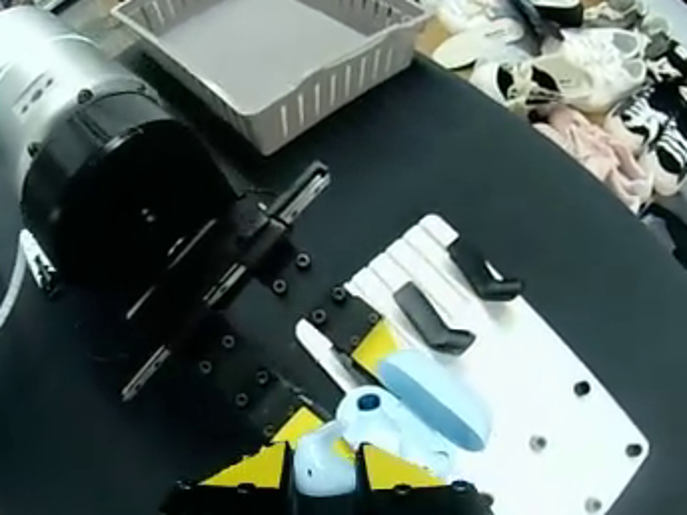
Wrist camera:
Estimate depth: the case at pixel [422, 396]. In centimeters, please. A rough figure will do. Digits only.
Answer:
13
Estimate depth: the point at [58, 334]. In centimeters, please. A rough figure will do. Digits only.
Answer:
33
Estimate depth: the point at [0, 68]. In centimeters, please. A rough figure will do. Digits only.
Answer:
17
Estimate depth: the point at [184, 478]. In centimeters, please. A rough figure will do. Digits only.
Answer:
28
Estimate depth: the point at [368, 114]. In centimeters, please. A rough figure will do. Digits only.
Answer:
43
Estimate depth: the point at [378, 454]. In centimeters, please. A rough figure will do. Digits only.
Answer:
11
